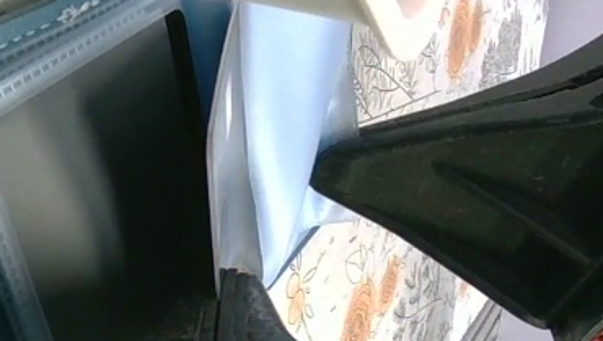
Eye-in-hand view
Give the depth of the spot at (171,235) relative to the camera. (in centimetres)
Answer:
15.1
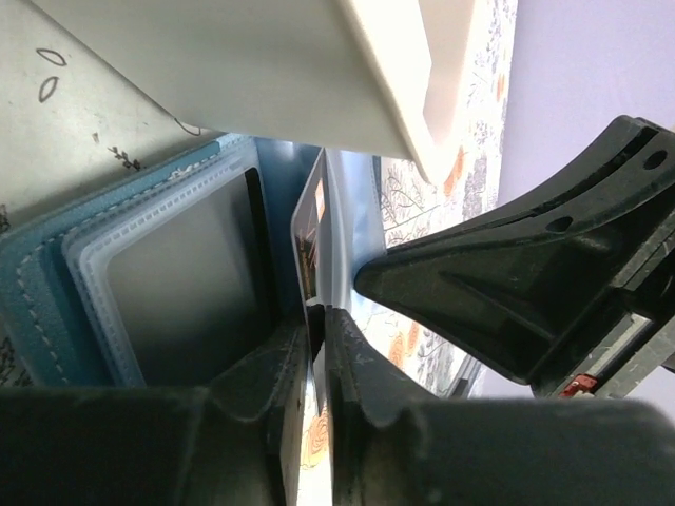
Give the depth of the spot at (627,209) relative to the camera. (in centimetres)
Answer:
14.5
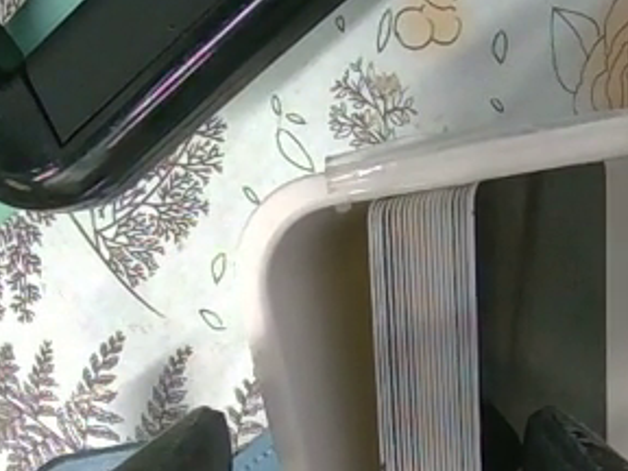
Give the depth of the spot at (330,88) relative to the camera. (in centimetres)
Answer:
19.8
